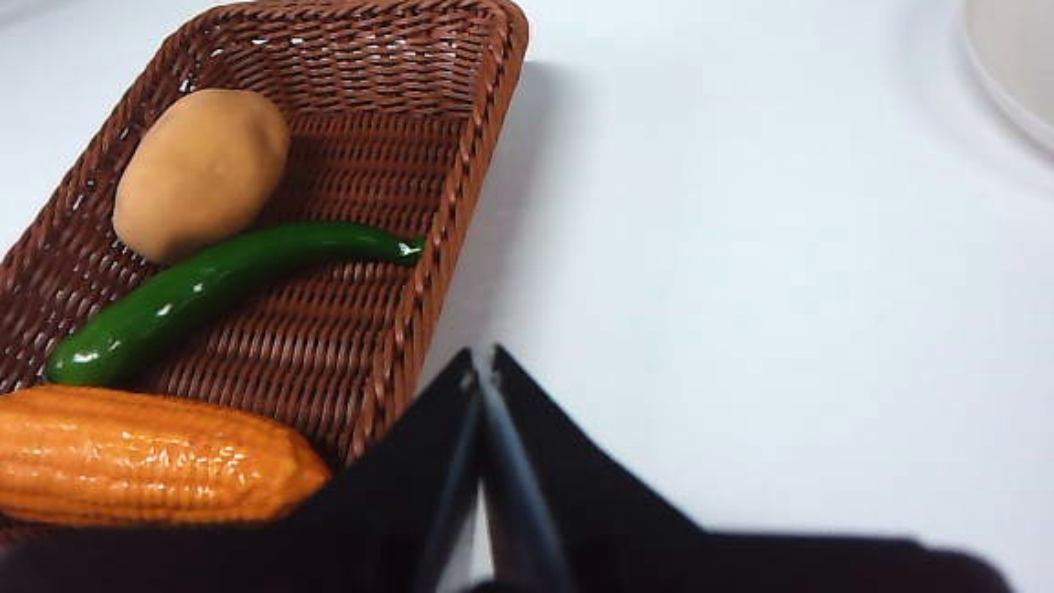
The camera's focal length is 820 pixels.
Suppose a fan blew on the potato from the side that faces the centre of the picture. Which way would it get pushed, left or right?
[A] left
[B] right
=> A
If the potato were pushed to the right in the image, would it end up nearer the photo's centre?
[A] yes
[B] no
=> A
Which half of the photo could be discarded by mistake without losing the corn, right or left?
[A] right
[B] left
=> A
